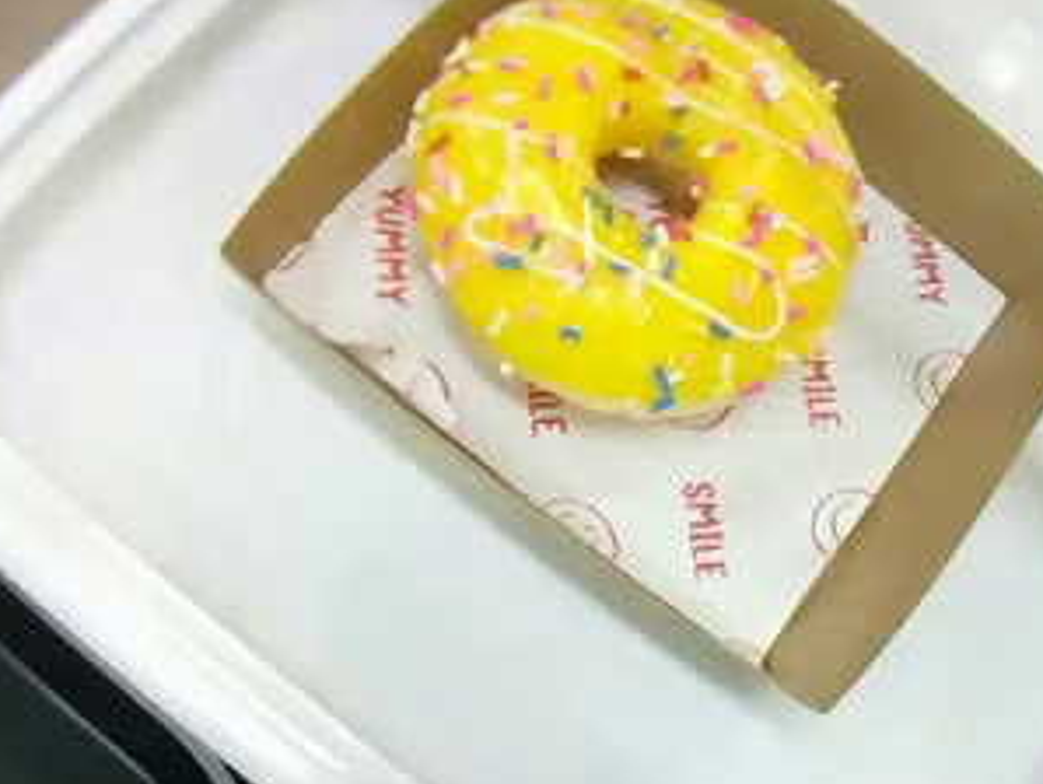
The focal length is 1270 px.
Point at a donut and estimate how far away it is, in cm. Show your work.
Location: (635, 313)
Edges: (414, 201), (855, 201)
Size in the image = 855 − 414 = 441 px
Actual size ≈ 8.8 cm
Depth = focal length × actual size / size in the image = 1270 × 8.8 / 441 = 25.3 cm
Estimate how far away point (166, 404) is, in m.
0.241
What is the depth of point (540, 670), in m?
0.251
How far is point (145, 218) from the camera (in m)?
0.244
